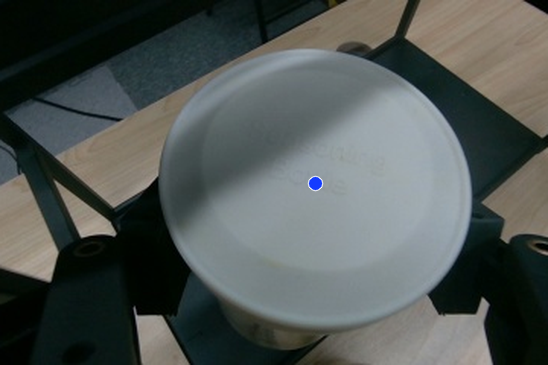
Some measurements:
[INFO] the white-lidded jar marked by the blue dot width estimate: 6.9 centimetres
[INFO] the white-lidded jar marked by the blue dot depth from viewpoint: 7.3 centimetres
